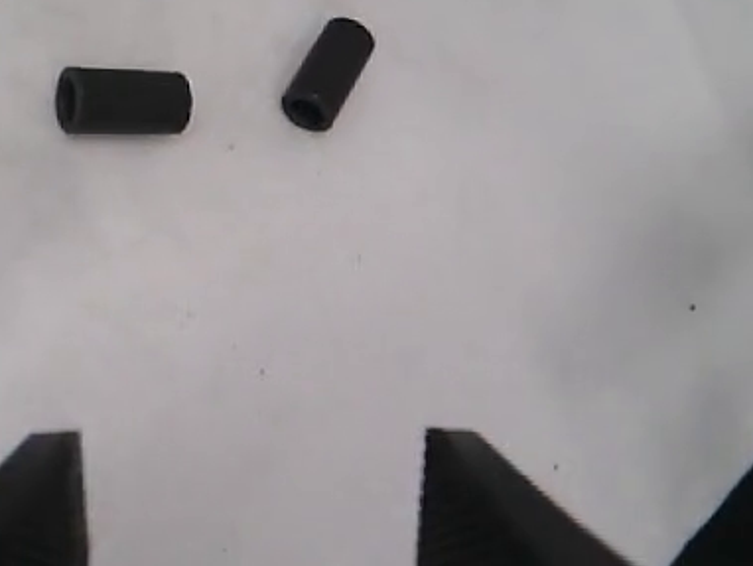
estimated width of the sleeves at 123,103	18 mm.
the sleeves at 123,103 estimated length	37 mm.
